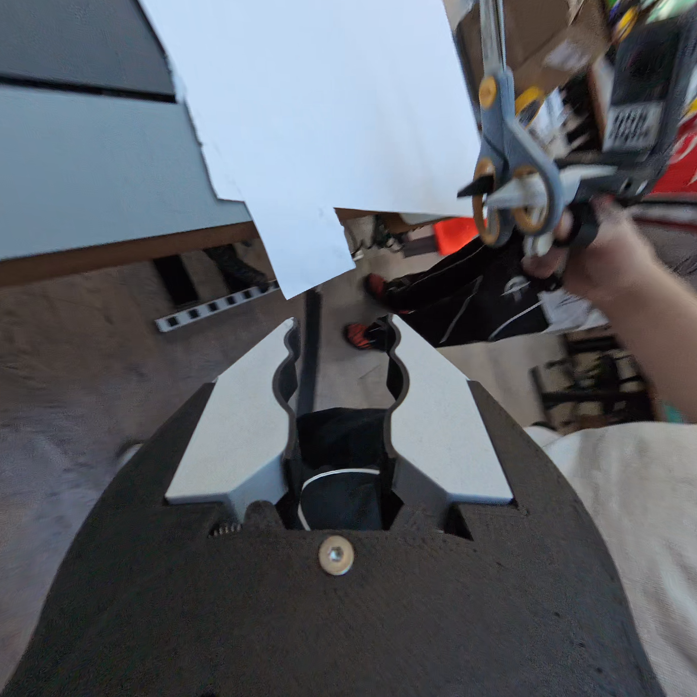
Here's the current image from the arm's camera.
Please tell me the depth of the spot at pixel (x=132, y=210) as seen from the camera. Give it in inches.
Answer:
5.2 in.
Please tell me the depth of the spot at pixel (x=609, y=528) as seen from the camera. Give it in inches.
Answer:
8.1 in.
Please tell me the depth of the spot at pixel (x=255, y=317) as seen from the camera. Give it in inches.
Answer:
42.4 in.
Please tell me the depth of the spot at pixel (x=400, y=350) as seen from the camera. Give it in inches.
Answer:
4.2 in.
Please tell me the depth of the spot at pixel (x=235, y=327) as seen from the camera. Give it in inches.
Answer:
40.4 in.
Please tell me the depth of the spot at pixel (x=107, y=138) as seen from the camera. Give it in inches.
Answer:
5.1 in.
